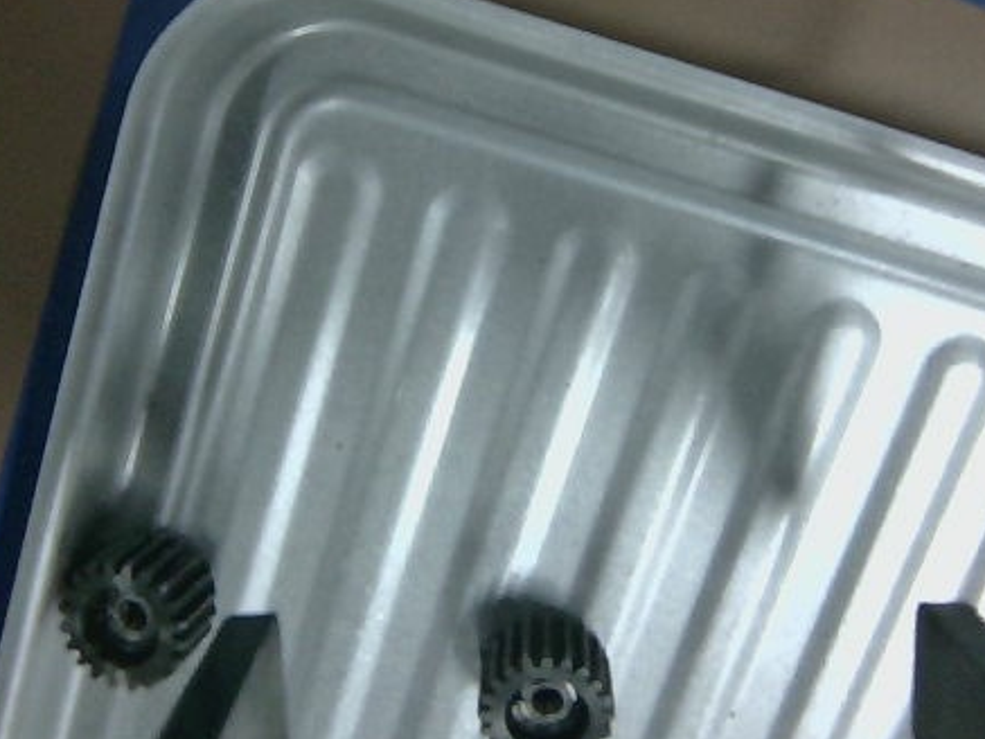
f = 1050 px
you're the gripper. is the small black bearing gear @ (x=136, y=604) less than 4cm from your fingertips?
no

